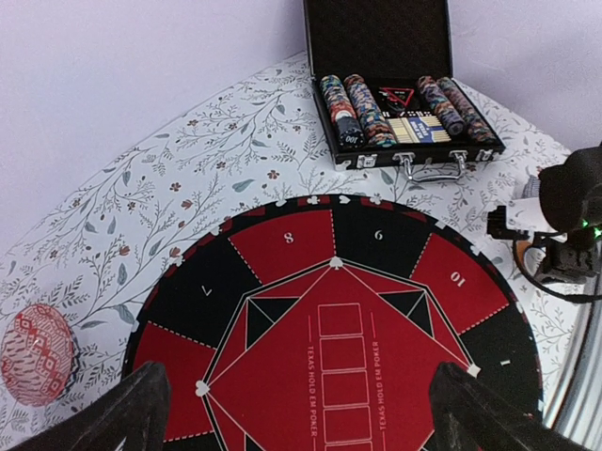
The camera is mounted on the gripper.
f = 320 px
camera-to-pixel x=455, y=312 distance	32.7 cm
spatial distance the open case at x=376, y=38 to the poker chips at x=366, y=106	17.4 cm
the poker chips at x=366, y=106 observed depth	47.0 cm
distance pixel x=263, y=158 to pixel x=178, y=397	33.8 cm
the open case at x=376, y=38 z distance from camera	51.9 cm
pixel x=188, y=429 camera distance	25.9 cm
